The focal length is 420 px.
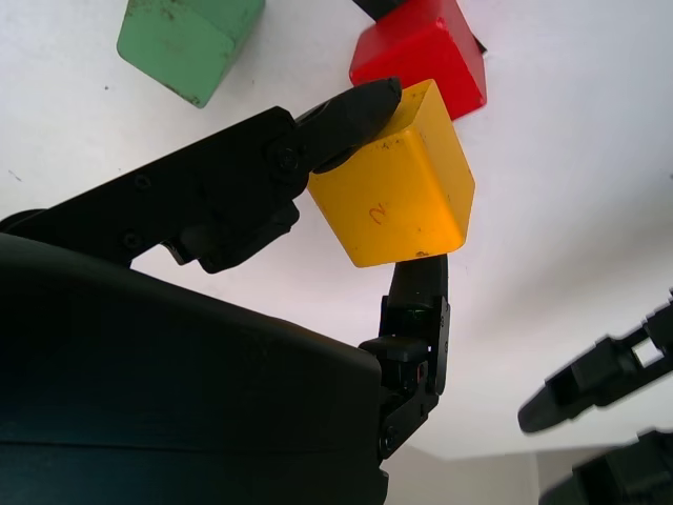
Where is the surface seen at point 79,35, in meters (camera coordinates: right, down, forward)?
(-0.164, -0.135, 0.253)

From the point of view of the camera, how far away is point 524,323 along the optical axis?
1.362 feet

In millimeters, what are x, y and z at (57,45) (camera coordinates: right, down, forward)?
(-184, -133, 262)

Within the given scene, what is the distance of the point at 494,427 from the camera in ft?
2.187

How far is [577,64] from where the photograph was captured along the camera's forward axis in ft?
0.713

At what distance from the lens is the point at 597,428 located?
0.601 metres

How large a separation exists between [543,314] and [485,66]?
0.853 ft

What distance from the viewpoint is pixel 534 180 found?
27.9cm

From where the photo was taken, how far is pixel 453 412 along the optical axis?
0.647m

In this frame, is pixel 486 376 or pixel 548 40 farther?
pixel 486 376

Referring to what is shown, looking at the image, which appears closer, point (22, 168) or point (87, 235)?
point (87, 235)

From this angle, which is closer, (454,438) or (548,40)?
(548,40)

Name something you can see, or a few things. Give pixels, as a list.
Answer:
- yellow block (394, 194)

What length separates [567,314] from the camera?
0.389 meters

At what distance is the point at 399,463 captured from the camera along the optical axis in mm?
840

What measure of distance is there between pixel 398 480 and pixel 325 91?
811 mm

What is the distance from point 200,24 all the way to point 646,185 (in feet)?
0.919

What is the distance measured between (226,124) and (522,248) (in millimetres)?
246
